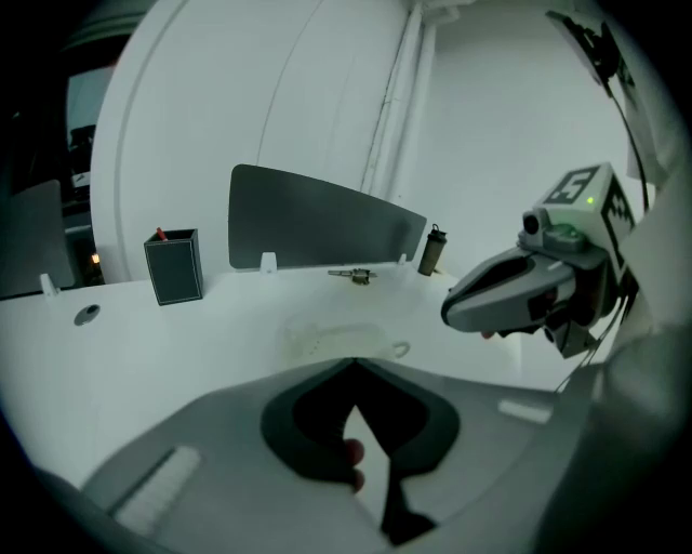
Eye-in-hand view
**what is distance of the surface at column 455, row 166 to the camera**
Around 648 millimeters.

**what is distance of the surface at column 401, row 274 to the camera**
Around 629 millimeters.

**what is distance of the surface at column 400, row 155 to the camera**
Around 752 millimeters.

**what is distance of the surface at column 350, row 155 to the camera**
Around 628 millimeters.

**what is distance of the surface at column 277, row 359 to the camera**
Around 196 millimeters.

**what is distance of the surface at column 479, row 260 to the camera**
Around 668 millimeters.

